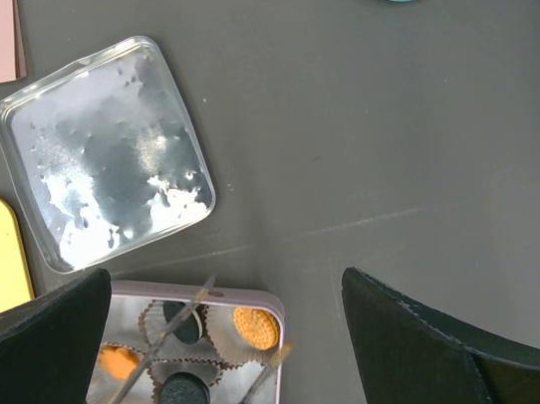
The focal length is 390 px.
will need to grip the lid at 101,147, how wide is it
(in cm) Answer in a sentence. The span of the lid at 101,147 from edge to edge is 19.2 cm.
What's the length of the vector from the lid at 101,147 to the black round cookie at 185,398 in cm? Answer in a sentence. The actual distance between the lid at 101,147 and the black round cookie at 185,398 is close to 24.8 cm.
